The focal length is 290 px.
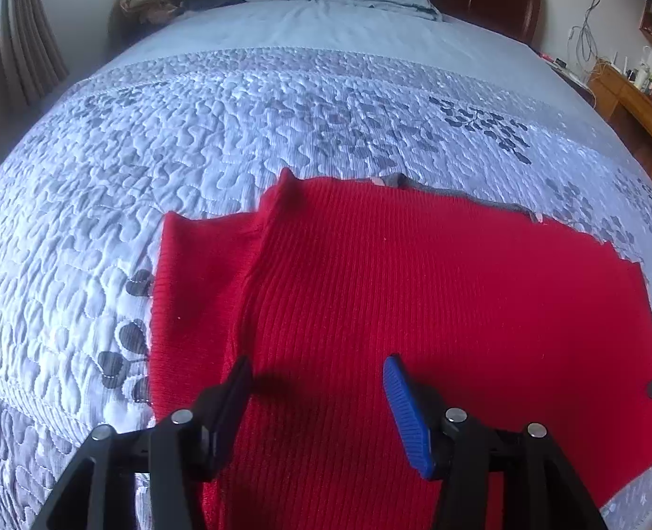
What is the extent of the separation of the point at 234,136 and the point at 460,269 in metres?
0.248

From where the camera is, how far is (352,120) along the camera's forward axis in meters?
0.314

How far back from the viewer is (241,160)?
0.248m

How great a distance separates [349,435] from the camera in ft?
0.382

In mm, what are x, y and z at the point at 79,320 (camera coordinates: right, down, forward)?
(-164, 34, 138)

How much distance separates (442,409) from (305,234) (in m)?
0.126

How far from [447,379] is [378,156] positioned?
217 millimetres

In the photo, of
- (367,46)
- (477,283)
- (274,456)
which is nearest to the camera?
(274,456)

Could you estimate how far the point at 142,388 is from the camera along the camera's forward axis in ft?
0.415

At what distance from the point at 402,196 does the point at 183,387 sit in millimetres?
203

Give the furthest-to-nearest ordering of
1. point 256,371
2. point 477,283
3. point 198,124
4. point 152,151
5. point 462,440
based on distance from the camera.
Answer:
point 198,124, point 152,151, point 477,283, point 256,371, point 462,440

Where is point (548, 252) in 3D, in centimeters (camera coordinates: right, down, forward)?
(20.6, -1.5, 21.1)

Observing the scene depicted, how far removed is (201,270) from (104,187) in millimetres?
175

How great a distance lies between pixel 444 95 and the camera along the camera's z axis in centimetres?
40.2

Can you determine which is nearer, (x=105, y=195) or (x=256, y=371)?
(x=256, y=371)

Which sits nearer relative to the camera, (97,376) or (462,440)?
(462,440)

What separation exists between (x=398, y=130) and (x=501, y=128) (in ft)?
0.681

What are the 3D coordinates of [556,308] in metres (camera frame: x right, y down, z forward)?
(0.183, 0.030, 0.174)

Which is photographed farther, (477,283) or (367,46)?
(367,46)

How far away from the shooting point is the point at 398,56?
485 mm

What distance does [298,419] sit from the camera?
0.387 ft

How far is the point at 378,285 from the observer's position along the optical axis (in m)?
0.164

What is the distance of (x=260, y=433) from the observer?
0.365 ft
